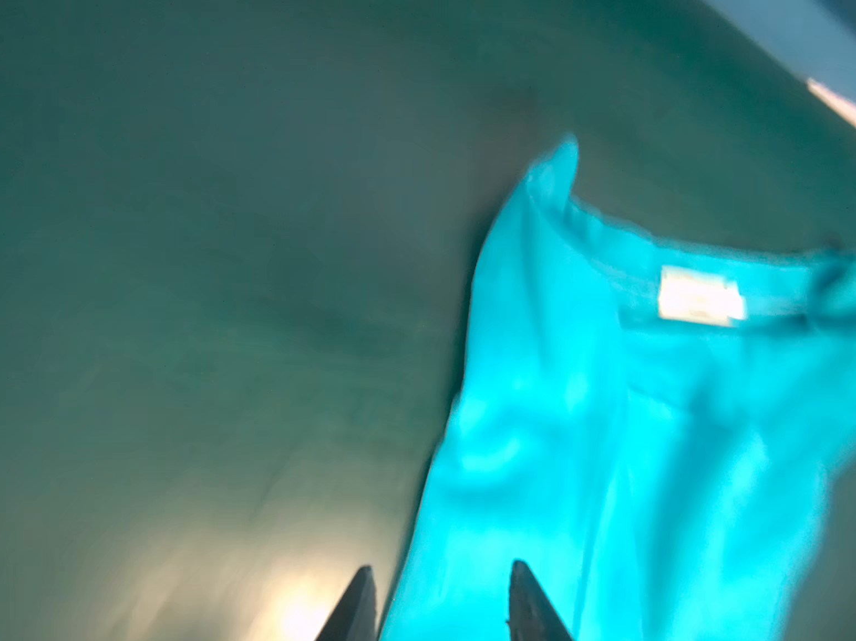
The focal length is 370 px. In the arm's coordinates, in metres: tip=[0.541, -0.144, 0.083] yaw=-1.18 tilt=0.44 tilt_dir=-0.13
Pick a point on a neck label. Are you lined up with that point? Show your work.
Neck label: pixel (700, 302)
Where the gripper would land: (406, 458)
Error right in the image ≈ 0.150 m
Error up in the image ≈ 0.063 m
Image right, in the arm's axes = (cos(yaw), sin(yaw)) = (cos(-1.18), sin(-1.18)) = (0.381, -0.925)
Image up, in the arm's axes = (-sin(yaw), cos(yaw)) = (0.925, 0.381)
Move = error right × image right + error up × image up = 0.150 × (0.381, -0.925) + 0.063 × (0.925, 0.381) = (0.115, -0.115) m
Goal = tip + move = (0.541, -0.144) + (0.115, -0.115) = (0.656, -0.259) m
Length of the move = √(0.115² + (-0.115)²) = 0.163 m
Lined up (within 0.02 m)? 0.163 ≥ 0.02, so no
